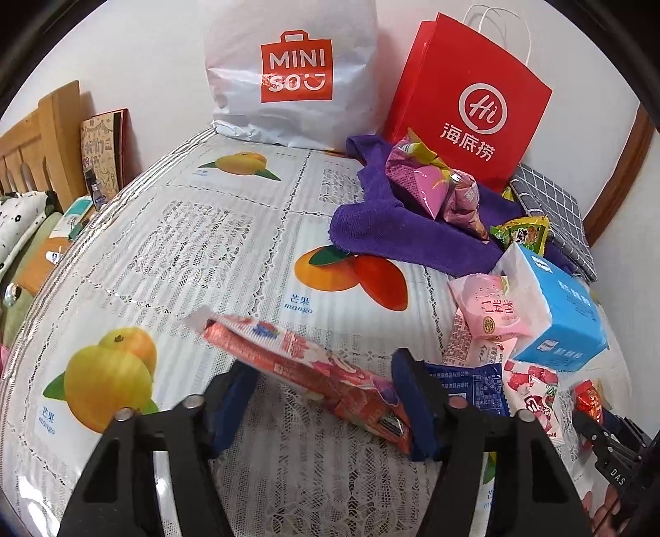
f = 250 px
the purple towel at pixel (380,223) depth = 18.0 centimeters.
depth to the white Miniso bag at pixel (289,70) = 22.7 centimeters.
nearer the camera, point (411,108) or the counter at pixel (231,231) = The counter at pixel (231,231).
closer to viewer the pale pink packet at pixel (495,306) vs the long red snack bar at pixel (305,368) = The long red snack bar.
